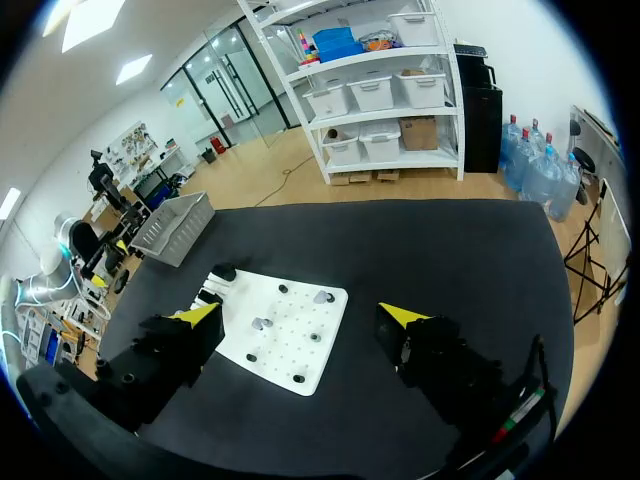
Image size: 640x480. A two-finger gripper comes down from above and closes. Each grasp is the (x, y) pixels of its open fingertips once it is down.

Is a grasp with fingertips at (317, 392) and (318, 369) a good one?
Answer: No

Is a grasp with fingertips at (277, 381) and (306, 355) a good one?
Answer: No

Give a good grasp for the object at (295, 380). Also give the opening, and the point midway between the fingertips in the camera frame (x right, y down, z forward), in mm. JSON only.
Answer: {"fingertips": [[299, 391], [302, 368]], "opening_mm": 32, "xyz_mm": [-8, 184, 220]}

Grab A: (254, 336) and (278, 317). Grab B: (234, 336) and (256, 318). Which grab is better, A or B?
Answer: A

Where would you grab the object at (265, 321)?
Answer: [[253, 336], [276, 313]]

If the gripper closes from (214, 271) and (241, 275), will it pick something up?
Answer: Yes

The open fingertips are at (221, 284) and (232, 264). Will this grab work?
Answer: Yes

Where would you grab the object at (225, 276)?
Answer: [[213, 285], [238, 262]]

